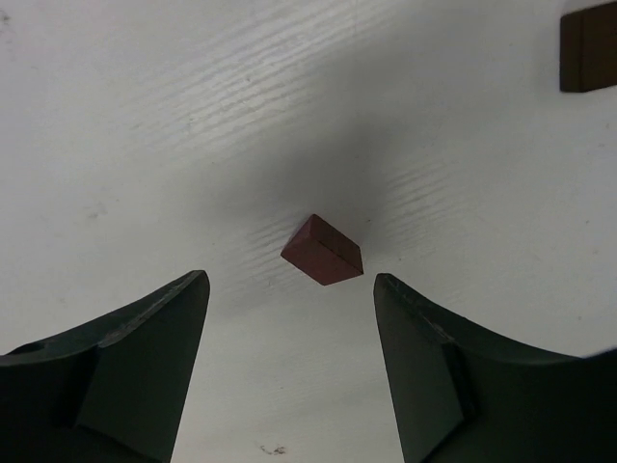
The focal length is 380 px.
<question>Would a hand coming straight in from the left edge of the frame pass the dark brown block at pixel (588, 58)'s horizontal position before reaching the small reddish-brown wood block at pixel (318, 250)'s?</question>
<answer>no</answer>
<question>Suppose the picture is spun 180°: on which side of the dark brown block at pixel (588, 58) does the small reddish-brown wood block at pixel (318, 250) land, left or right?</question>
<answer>right</answer>
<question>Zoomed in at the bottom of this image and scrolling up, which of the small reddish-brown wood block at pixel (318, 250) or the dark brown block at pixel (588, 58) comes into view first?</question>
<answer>the small reddish-brown wood block</answer>
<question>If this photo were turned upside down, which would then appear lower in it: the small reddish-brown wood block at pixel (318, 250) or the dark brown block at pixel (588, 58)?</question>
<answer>the dark brown block</answer>
